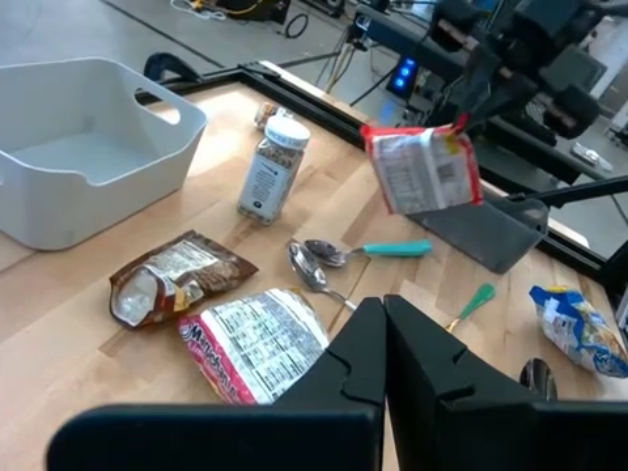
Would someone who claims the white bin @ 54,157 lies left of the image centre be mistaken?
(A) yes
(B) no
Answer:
B
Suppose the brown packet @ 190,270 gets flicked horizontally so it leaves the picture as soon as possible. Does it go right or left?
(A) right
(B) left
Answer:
B
